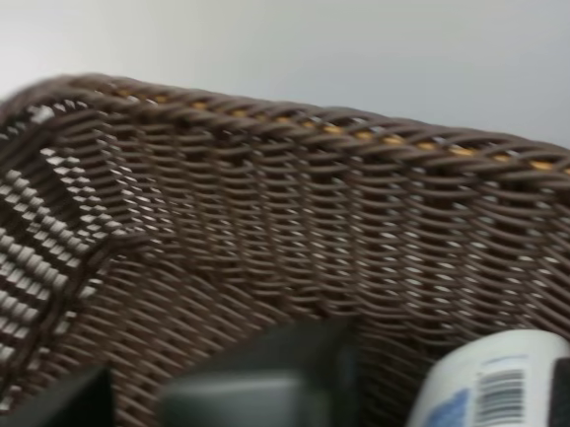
Q: How far do you have to raise or lower the gripper, in its own frame, to point straight at the white bottle at <483, 404>? I need it in cm. Format: JSON Use signs: + is down.
A: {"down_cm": 3.4}
Q: teleop check: sideways distance from claw to the white bottle at <483, 404>? I need it in cm. Format: JSON Count right as positive.
A: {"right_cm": 4.4}
Q: Tell me the along-axis distance from the gripper's tips to the white bottle at <483, 404>. I need it in cm. Format: JSON
A: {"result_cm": 3.9}
